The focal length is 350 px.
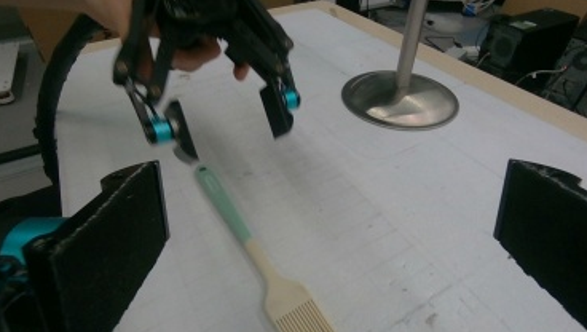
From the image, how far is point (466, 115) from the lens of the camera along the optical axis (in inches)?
16.25

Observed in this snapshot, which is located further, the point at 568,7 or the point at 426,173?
the point at 568,7

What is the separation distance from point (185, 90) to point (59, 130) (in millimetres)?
155

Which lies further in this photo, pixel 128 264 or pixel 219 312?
pixel 219 312

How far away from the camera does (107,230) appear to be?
0.222 feet

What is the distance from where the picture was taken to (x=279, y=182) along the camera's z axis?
0.329m

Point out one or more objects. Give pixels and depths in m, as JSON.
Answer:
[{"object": "brush", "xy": [254, 256], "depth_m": 0.266}]

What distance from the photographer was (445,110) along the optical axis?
410mm

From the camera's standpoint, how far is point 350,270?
0.257m

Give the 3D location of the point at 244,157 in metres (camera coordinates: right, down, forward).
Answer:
(-0.050, -0.009, 0.359)

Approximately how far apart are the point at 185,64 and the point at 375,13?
263.4 centimetres

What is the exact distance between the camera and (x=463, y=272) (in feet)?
0.832

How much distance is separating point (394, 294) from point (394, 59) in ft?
1.301

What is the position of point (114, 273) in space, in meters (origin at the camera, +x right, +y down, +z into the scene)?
(-0.036, 0.021, 0.069)

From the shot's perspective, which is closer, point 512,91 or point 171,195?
point 171,195

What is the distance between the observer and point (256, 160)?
1.162 feet

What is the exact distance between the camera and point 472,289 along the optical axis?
9.56 inches

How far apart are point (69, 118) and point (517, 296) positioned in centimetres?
48.7
